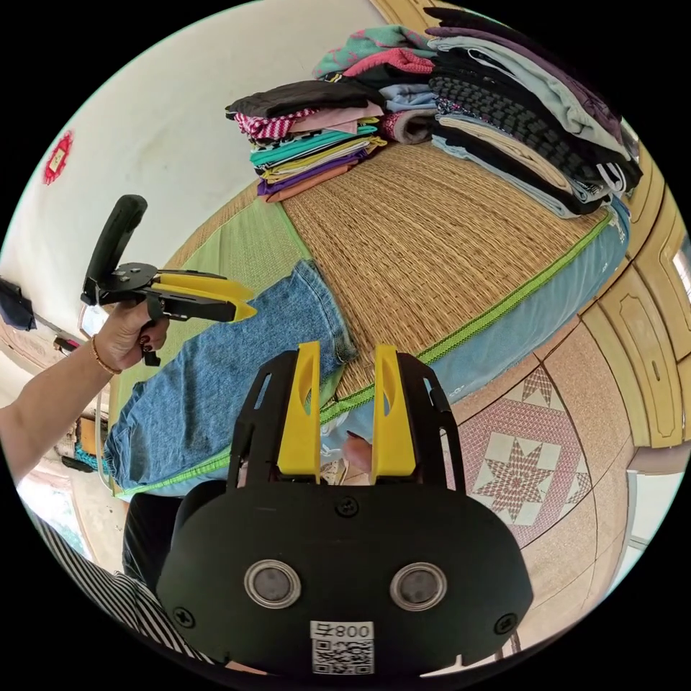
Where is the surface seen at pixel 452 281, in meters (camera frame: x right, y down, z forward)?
(0.134, -0.090, 0.230)

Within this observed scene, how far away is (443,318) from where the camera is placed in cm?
21.7

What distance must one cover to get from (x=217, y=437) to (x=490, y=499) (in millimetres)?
940

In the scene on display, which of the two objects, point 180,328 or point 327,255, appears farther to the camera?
point 180,328

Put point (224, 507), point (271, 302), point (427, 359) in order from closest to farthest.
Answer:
point (224, 507) < point (427, 359) < point (271, 302)

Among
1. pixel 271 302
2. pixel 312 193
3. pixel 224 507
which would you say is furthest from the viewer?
pixel 312 193

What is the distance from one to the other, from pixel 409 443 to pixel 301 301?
0.888 feet

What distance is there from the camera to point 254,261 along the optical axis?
41.5 centimetres

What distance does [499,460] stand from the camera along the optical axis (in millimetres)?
587

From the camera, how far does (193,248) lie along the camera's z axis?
662 millimetres

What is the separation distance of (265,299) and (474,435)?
0.827 m

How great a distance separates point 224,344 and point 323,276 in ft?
0.727

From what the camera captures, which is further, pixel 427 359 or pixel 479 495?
pixel 479 495

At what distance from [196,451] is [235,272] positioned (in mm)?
404

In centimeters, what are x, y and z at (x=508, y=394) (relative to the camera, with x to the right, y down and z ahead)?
(64.3, 17.3, 64.7)

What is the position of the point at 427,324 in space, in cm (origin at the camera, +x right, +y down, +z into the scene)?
(9.1, -3.1, 22.2)

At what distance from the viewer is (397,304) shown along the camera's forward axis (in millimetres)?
246

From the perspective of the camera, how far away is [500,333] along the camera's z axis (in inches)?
8.12

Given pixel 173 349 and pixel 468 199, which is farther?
pixel 173 349

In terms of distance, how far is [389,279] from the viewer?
265 mm

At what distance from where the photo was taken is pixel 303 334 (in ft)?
0.856

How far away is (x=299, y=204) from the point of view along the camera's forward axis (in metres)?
0.452

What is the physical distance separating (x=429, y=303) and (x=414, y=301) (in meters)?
0.019
